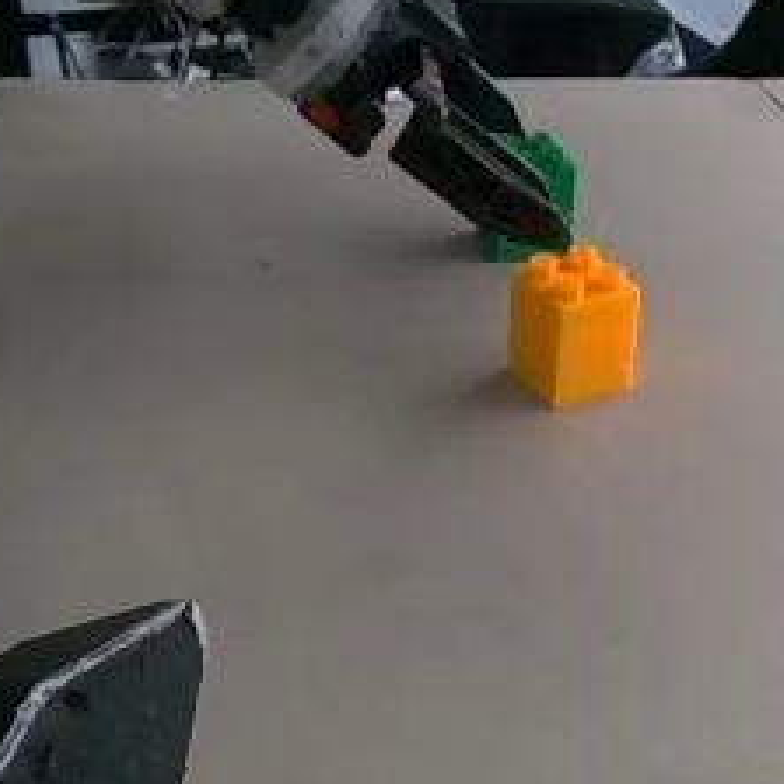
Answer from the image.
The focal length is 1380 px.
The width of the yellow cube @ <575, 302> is 1.6 inches.
